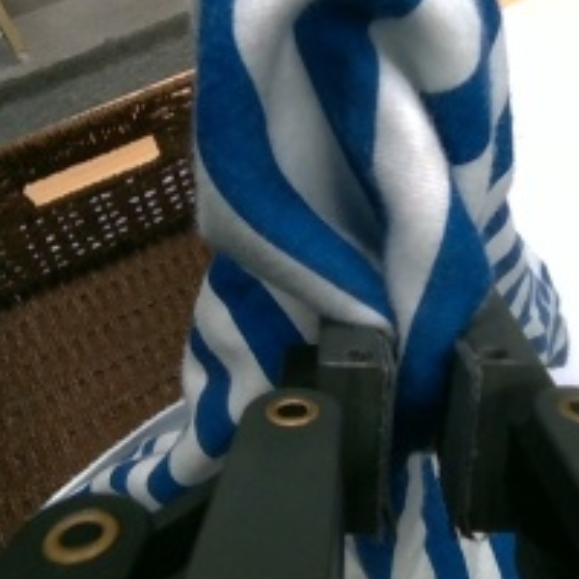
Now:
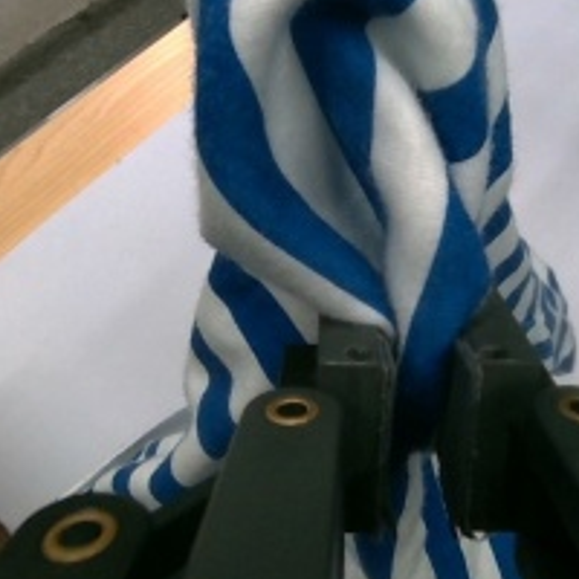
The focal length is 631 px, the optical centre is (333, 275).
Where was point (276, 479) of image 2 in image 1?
on the gripper
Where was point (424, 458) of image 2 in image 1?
moved
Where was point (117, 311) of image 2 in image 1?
hidden
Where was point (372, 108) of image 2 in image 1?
moved
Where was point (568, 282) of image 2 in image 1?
out of view
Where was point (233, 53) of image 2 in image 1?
moved
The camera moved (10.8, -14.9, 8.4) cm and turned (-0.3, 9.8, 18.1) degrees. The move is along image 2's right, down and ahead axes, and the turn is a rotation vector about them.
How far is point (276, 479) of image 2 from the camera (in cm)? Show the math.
Match in image 1: it moves with the camera, so can't triangulate
Depth by eye ≈ 6.2 cm
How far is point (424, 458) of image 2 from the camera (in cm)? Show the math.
Match in image 1: it moved, so can't triangulate
Depth by eye ≈ 9.4 cm
